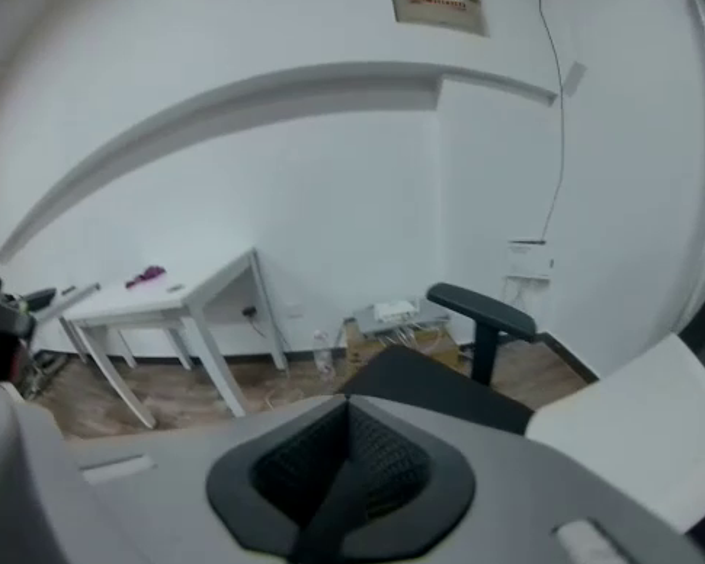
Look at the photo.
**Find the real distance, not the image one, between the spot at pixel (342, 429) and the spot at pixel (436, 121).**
46.3 in

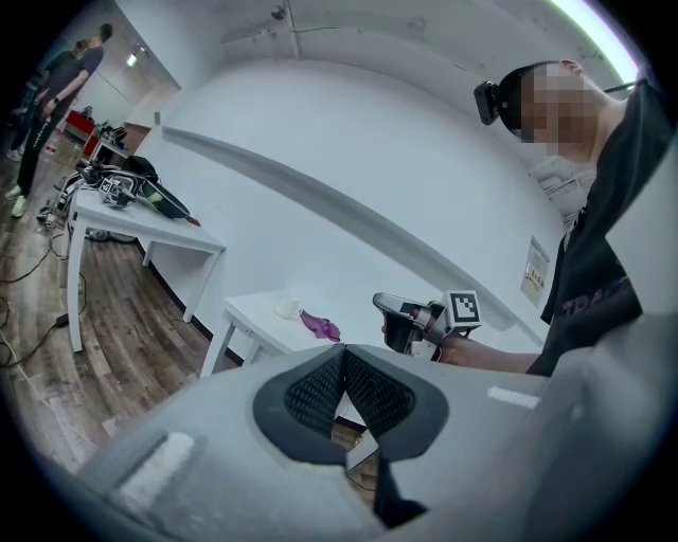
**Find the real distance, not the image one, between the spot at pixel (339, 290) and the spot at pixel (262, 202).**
34.3 in

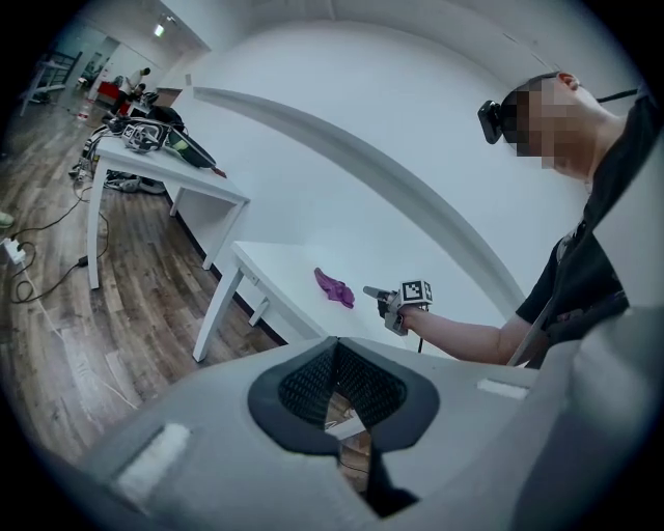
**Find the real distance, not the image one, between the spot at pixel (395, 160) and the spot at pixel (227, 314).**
58.0 in

